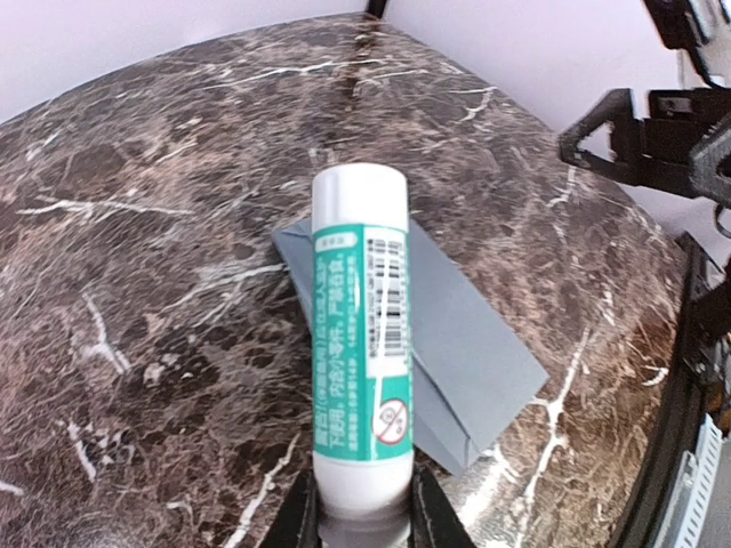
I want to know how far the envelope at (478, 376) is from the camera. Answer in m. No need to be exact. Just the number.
0.27
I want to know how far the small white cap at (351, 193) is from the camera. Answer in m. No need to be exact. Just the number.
0.09
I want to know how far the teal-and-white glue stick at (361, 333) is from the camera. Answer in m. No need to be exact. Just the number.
0.08
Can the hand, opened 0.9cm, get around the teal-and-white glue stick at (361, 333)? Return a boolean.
false
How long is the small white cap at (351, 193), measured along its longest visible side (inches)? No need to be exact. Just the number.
1
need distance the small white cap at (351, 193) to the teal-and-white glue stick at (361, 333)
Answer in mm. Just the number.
31
